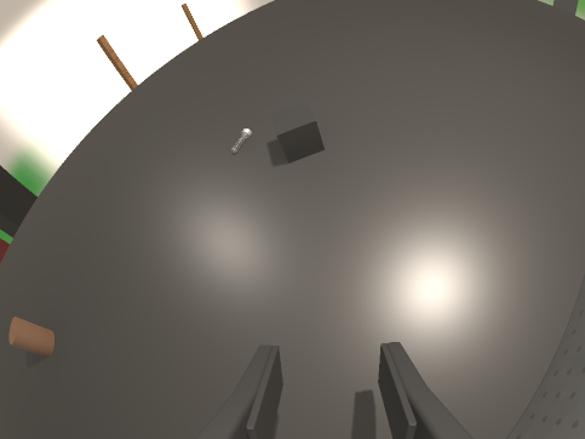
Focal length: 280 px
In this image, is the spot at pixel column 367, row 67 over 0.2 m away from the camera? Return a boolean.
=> true
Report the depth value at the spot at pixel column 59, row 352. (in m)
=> 0.209
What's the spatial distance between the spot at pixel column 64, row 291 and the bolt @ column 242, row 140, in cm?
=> 28.0
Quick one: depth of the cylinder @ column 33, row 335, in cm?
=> 19.5
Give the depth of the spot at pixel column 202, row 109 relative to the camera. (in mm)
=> 337
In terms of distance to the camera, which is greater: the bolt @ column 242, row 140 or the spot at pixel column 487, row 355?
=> bolt @ column 242, row 140
